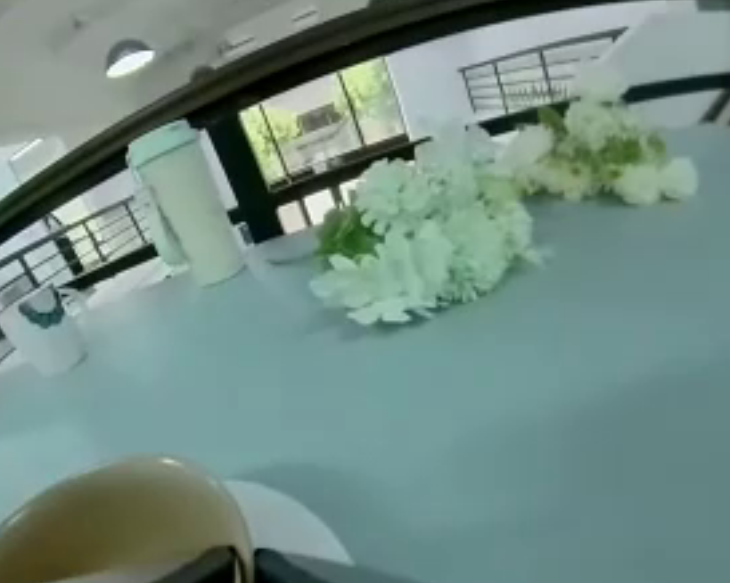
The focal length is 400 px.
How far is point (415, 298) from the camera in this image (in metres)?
0.239

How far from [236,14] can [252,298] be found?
6.443 meters

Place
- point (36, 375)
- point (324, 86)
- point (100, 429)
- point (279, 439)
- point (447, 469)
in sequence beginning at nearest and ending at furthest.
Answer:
1. point (447, 469)
2. point (279, 439)
3. point (100, 429)
4. point (36, 375)
5. point (324, 86)

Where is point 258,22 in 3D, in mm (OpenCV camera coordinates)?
(-1335, -4020, 5419)

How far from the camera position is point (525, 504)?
129 mm

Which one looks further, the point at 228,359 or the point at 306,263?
the point at 306,263

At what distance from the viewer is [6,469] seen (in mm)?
206

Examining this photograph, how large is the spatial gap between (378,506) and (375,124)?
25.652ft

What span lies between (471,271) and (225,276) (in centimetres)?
30.7

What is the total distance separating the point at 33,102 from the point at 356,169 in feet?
17.407

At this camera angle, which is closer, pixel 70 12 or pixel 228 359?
pixel 228 359

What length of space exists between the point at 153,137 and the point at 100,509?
40.1cm

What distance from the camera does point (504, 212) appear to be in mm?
275

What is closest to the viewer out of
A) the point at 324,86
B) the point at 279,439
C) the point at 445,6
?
the point at 279,439

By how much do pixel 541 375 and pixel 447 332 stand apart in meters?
0.063

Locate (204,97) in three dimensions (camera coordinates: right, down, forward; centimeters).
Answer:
(-23.6, -31.7, 58.8)

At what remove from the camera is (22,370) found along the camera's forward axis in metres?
0.407

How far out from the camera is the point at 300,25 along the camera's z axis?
562.7cm

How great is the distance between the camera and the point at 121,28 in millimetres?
4213

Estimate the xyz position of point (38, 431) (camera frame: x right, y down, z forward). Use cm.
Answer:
(-26.5, 11.3, 24.7)

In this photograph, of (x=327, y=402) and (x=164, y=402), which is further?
(x=164, y=402)

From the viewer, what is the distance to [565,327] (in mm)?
214

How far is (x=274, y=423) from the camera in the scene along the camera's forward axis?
0.199 metres
